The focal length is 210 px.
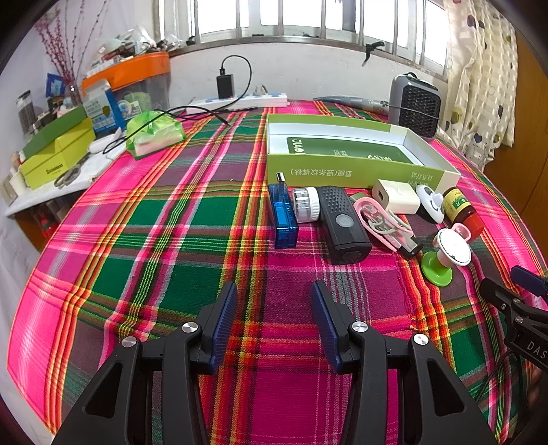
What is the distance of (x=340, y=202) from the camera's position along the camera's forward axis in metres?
0.152

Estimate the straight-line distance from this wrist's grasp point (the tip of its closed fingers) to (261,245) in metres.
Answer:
0.034

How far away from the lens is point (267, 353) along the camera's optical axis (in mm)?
99

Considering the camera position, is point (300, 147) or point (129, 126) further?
point (129, 126)

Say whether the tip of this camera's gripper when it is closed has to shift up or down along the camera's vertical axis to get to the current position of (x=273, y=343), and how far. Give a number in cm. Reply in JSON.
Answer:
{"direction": "down", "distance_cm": 2.5}

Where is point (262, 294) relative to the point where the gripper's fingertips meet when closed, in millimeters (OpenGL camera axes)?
(-6, -2, 6)

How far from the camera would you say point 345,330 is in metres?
0.074

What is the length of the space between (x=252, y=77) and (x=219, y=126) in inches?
15.07

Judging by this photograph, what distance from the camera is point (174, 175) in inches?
8.93

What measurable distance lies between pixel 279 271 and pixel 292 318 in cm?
3.3

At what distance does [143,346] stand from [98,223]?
7.35 inches

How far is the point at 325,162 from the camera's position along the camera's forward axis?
0.177 m

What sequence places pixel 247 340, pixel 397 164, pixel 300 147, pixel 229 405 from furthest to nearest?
pixel 300 147 → pixel 397 164 → pixel 247 340 → pixel 229 405

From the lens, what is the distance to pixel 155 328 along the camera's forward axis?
105 millimetres

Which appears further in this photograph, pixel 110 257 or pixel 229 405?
pixel 110 257

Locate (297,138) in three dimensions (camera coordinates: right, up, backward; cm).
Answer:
(3.5, 13.7, -28.3)

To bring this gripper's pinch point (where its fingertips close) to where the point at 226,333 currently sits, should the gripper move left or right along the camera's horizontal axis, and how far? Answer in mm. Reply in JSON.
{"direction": "left", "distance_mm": 21}

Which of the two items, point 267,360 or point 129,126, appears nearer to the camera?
point 267,360

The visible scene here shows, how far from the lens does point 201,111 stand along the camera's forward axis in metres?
0.434

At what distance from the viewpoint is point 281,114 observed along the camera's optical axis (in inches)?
10.66

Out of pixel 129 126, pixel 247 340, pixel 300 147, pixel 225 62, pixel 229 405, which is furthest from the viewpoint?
pixel 225 62

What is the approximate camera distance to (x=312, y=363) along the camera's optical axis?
0.310ft

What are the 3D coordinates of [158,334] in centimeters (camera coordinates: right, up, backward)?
(-6.9, -6.1, -10.3)

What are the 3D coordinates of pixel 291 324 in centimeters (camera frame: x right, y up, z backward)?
(1.0, -5.1, -11.1)

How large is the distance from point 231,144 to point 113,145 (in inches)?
12.40

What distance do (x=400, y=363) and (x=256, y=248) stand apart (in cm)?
11.6

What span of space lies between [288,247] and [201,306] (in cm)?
7.1
